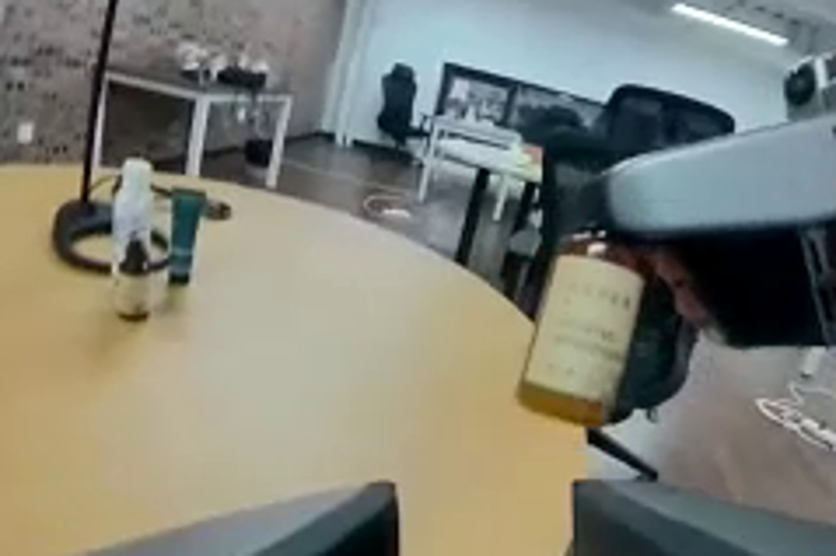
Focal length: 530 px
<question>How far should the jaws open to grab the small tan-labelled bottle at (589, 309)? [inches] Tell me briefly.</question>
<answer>Edge to edge, the small tan-labelled bottle at (589, 309) spans 1.1 in.</answer>
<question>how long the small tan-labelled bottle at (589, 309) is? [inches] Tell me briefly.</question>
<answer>The real-world length of the small tan-labelled bottle at (589, 309) comes to approximately 2.1 in.</answer>
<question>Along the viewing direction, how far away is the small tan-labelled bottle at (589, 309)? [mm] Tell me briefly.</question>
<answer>In camera coordinates, the small tan-labelled bottle at (589, 309) has a depth of 148 mm.</answer>
